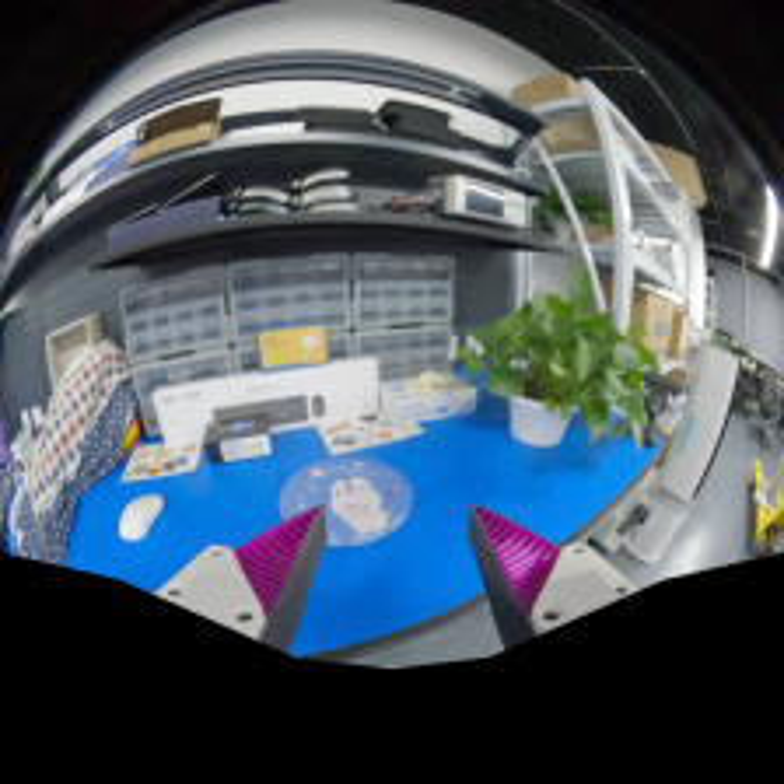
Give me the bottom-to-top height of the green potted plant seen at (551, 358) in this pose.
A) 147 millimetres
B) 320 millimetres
B

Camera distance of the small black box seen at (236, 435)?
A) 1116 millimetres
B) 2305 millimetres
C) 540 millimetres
C

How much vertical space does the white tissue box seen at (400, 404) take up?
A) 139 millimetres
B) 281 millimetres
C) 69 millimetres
C

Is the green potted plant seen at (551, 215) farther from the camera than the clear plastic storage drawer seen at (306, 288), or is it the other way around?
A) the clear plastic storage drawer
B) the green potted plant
B

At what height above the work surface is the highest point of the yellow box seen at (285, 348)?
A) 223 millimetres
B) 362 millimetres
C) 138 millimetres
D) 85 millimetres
A

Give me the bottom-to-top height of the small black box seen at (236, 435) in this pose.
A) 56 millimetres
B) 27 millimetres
A

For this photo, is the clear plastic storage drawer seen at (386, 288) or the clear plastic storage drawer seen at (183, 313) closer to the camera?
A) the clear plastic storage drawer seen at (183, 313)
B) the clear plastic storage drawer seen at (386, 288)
A

